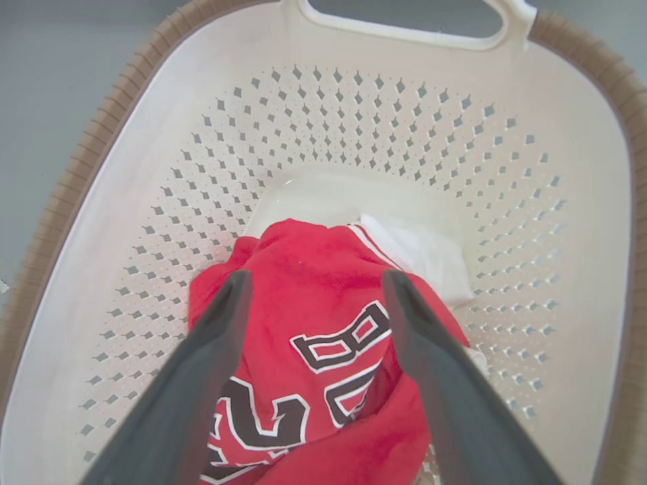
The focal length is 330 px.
Operator: Tell which is farther away: the spot at x=4, y=417 or the spot at x=154, y=251.
Robot: The spot at x=154, y=251.
Operator: Estimate depth: the spot at x=193, y=202.
Robot: About 21 cm.
Operator: In this image, which is closer: the spot at x=102, y=44 or the spot at x=512, y=211?
Robot: The spot at x=512, y=211.
Operator: The spot at x=526, y=249 is less than 30 cm from camera, true? (Y/N)
Robot: Y.
